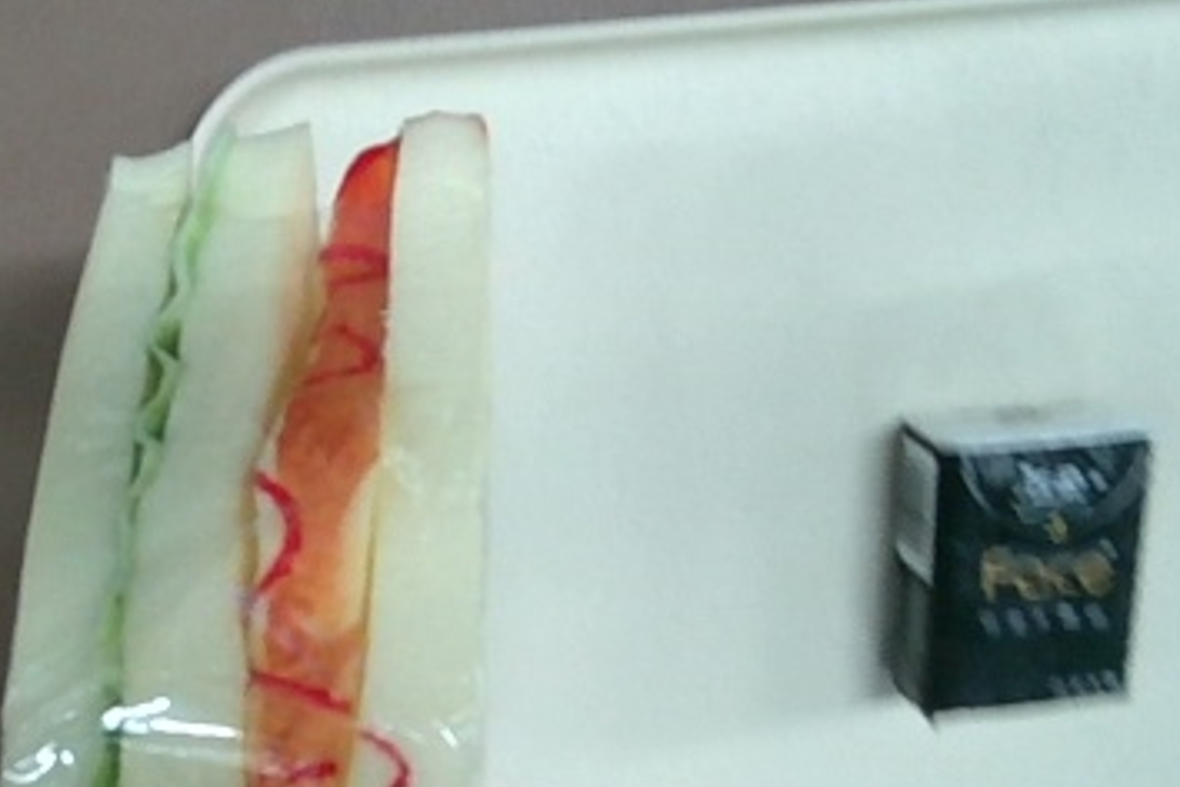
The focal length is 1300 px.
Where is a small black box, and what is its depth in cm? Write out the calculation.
Pixel: (1018, 505)
Endpoints: (1016, 700), (1024, 410)
Apparent span = √((1024 − 1016)² + (700 − 410)²) = 290 px
Physical span ≈ 7.3 cm
Depth = focal length × physical span ÷ apparent span = 1300 × 7.3 ÷ 290 = 32.7 cm
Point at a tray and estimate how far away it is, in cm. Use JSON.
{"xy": [1151, 198], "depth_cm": 31.7}
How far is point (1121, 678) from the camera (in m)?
0.325
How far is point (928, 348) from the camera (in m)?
0.322
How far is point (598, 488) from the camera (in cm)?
32.4
